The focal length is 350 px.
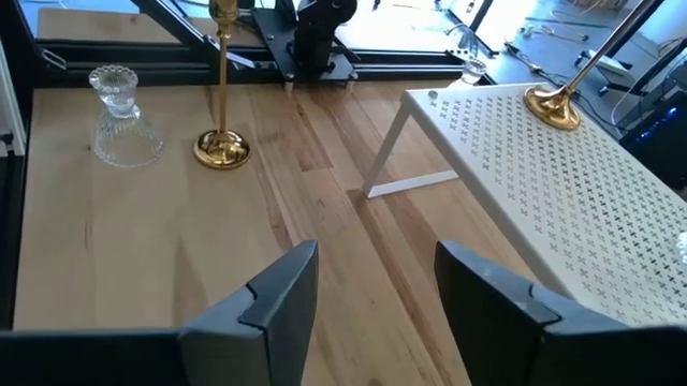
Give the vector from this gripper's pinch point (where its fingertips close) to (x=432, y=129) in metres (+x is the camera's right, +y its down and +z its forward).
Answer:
(0.063, -0.076, 0.201)

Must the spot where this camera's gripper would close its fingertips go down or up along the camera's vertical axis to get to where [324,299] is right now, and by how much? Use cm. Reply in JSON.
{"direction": "down", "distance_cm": 8.7}

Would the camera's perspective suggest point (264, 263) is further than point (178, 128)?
No

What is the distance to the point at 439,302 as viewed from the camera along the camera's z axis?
1.240 ft

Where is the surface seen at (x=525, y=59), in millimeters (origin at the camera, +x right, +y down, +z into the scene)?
(1570, -1198, 3079)

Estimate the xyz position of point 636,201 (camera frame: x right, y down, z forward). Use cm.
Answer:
(26.7, 0.7, 32.0)

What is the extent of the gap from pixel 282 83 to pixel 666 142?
290.3cm

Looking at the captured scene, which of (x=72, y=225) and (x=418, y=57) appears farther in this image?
(x=418, y=57)

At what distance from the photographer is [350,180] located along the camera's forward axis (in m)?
0.46

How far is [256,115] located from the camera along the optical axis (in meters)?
0.48

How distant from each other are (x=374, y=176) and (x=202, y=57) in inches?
11.14

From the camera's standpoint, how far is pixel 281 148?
45.8 centimetres

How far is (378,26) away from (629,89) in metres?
3.28

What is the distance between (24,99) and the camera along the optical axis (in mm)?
388

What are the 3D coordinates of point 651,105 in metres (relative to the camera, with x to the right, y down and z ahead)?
(2.224, -0.649, 2.536)

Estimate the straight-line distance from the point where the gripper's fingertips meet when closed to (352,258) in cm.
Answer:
27.8

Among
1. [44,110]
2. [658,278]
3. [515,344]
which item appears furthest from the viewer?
[44,110]

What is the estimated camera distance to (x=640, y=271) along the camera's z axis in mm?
260

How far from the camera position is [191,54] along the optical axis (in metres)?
0.49

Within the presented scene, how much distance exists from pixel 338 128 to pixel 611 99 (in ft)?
11.54

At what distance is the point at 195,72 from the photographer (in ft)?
1.57

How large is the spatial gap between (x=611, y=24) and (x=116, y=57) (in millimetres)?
5725

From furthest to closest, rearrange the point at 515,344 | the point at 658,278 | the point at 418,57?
the point at 418,57 > the point at 658,278 > the point at 515,344

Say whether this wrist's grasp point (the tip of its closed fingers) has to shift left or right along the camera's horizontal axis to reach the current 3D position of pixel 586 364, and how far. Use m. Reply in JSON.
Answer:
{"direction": "right", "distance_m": 0.023}

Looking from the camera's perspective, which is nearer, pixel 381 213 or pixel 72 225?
pixel 72 225

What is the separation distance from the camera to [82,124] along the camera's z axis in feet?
1.29

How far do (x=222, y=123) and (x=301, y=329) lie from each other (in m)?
0.36
